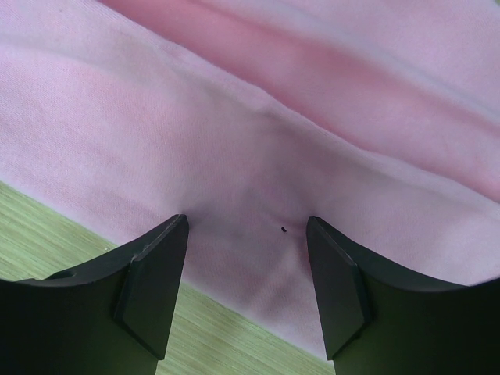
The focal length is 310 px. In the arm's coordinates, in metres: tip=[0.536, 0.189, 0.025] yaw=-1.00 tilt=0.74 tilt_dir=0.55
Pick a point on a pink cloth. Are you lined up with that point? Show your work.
Pink cloth: pixel (252, 119)
Spot straight below the gripper: (245, 222)
Error right in the image: about 0.002 m
Error up in the image: about 0.050 m
Image right, in the arm's axes = (cos(yaw), sin(yaw)) = (cos(-1.00), sin(-1.00)) = (0.540, -0.841)
Image up, in the arm's axes = (-sin(yaw), cos(yaw)) = (0.841, 0.540)
Move = error right * image right + error up * image up = 0.002 * (0.540, -0.841) + 0.050 * (0.841, 0.540) = (0.043, 0.025) m
Target = tip + move = (0.536, 0.189) + (0.043, 0.025) = (0.579, 0.214) m
Distance to move = sqrt(0.043^2 + 0.025^2) = 0.050 m
Lined up (within 0.02 m)? 0.050 >= 0.02, so no
